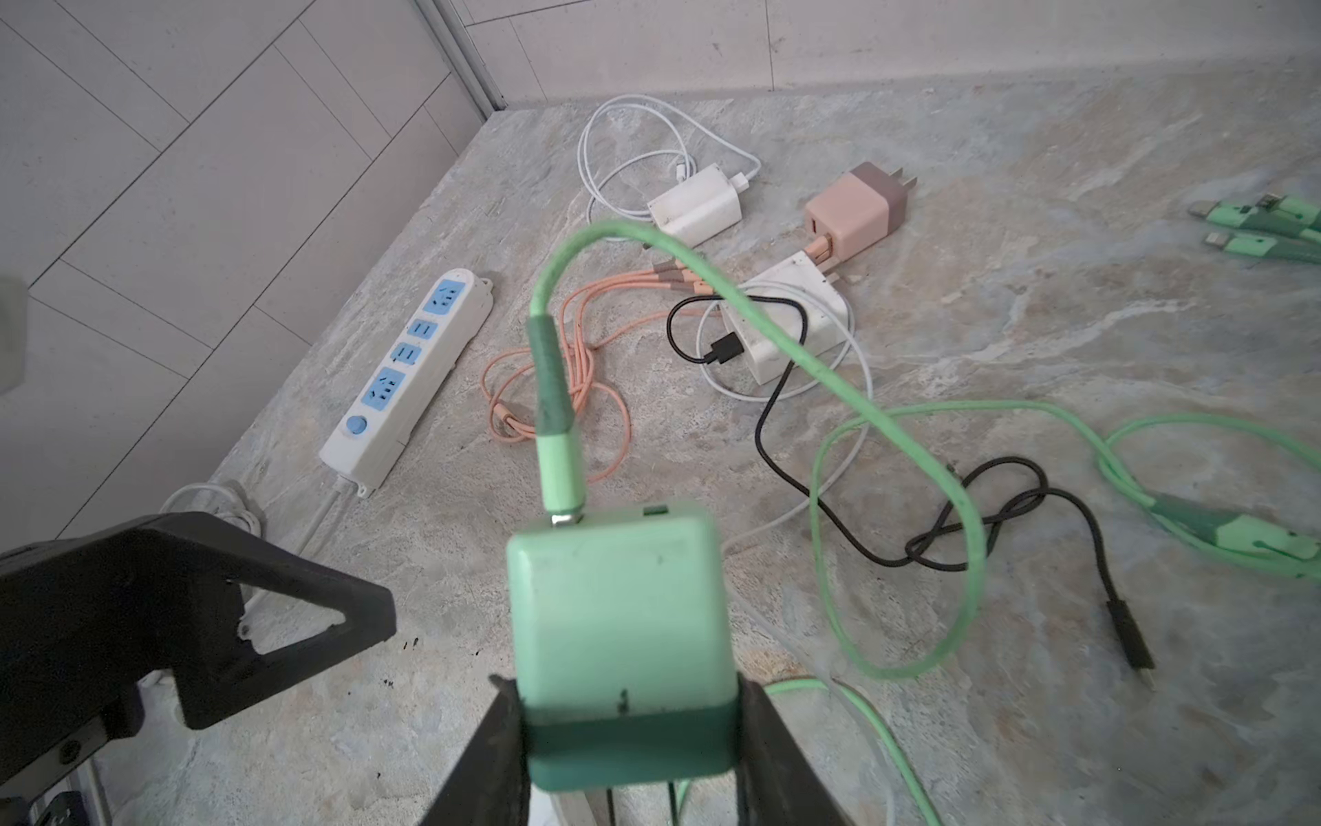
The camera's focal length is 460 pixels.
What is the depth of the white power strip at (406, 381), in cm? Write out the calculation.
Actual size ≈ 18.3 cm
Edges: (344, 476), (477, 277)
Size in pixels = √((477 − 344)² + (476 − 277)²) = 239 px
Depth = focal length × actual size / size in pixels = 460 × 18.3 / 239 = 35.2 cm
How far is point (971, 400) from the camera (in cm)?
23.3
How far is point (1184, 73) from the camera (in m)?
0.272
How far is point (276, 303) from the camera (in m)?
0.534
